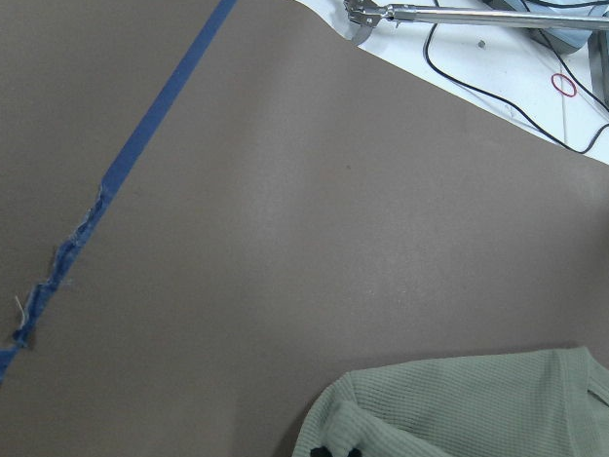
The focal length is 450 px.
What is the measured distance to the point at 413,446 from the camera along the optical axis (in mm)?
186

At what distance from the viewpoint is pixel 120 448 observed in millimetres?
187

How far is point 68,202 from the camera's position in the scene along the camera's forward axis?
227mm

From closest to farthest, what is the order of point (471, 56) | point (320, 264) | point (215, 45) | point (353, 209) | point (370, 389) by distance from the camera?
point (370, 389), point (320, 264), point (353, 209), point (215, 45), point (471, 56)

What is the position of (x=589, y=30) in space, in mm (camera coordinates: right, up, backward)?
(396, 275, -629)

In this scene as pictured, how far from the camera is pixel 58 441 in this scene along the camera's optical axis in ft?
0.59

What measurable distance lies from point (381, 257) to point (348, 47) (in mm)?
177

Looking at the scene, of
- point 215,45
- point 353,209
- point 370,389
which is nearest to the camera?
point 370,389

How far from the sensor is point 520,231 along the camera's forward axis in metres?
0.32

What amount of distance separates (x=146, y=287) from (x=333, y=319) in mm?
98

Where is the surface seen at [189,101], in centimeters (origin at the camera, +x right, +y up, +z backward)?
(-7.1, 7.8, -28.0)

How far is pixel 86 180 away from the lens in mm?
235

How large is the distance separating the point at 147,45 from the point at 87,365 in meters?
0.20

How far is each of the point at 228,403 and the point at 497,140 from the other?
0.28m

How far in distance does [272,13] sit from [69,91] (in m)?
0.16

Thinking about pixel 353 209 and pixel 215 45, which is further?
pixel 215 45

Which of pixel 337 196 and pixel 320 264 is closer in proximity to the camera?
pixel 320 264

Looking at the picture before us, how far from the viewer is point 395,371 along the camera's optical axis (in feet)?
0.78

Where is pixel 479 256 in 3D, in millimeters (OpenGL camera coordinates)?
(116, -19, -299)

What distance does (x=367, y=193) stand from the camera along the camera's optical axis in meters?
0.29

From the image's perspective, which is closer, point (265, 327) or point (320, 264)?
point (265, 327)

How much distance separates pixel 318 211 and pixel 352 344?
8.1 centimetres

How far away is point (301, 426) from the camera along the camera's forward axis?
0.699ft
